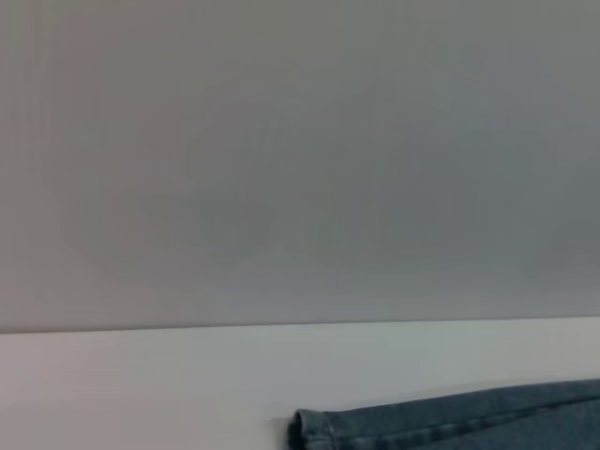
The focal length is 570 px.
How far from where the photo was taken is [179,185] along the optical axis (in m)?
0.285

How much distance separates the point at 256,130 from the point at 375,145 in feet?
0.206

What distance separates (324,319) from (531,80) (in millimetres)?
189

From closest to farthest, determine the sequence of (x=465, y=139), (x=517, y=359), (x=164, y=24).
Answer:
(x=164, y=24)
(x=465, y=139)
(x=517, y=359)

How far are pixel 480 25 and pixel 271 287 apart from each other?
7.18 inches

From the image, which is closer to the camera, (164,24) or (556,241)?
(164,24)

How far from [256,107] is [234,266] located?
103 millimetres

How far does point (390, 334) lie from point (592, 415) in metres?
0.129

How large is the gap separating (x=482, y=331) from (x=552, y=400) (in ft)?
0.211

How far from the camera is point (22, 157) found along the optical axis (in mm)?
260

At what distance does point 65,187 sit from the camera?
27.4 cm

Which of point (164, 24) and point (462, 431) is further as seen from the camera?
point (462, 431)

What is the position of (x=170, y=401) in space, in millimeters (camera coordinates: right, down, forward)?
(-67, 95, 312)

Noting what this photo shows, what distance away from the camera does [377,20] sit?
24.9 cm

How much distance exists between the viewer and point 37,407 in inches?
11.60

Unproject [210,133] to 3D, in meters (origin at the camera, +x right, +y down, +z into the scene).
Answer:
(-0.039, -0.044, 0.269)

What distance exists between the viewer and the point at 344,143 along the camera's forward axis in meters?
0.288

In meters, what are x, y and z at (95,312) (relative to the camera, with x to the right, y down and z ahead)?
(-0.114, 0.049, 0.331)

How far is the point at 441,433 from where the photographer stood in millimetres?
318

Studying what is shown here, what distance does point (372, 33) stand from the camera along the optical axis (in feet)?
0.829

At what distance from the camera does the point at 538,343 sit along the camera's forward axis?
15.95 inches

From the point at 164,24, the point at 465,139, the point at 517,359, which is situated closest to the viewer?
the point at 164,24

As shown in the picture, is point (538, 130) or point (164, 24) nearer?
point (164, 24)
